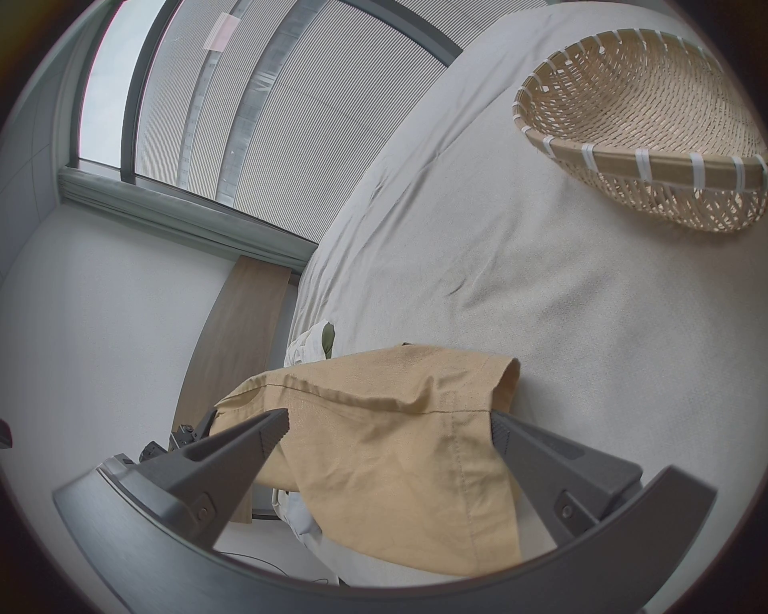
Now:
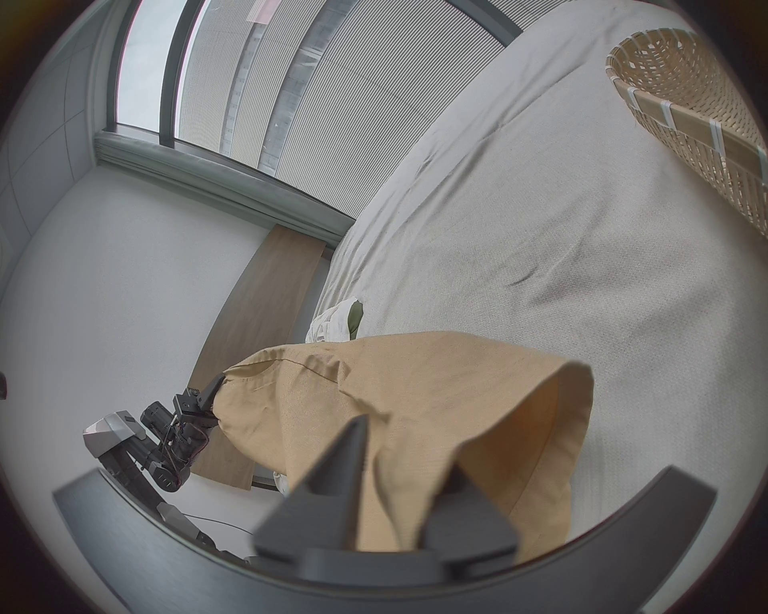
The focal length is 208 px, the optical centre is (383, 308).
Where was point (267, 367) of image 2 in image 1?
[255, 394]
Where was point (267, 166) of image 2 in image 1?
[225, 194]
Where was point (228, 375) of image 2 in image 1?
[220, 409]
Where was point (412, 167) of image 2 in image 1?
[366, 192]
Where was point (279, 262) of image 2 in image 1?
[247, 292]
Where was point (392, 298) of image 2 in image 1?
[359, 316]
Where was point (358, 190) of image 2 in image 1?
[317, 214]
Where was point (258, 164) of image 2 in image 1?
[216, 194]
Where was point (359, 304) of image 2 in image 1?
[330, 325]
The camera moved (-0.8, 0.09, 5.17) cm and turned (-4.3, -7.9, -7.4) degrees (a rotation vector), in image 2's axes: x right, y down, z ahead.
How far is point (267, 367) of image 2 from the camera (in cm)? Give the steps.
Match in image 1: (255, 394)
Lens distortion: too large to triangulate
Depth by eye ≈ 24.1 cm
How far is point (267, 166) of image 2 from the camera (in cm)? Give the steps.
Match in image 1: (225, 194)
Lens distortion: too large to triangulate
Depth by eye ≈ 106.7 cm
